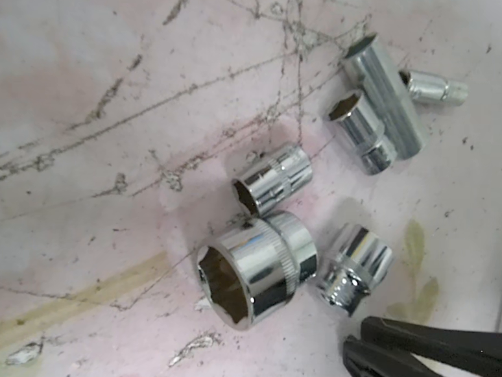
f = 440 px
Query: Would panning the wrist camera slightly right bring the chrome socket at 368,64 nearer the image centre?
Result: Yes
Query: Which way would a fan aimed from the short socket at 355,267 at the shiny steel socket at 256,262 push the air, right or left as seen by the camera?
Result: Left
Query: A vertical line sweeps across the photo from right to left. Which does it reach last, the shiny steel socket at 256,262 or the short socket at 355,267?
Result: The shiny steel socket
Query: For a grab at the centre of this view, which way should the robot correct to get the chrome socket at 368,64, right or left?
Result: Right
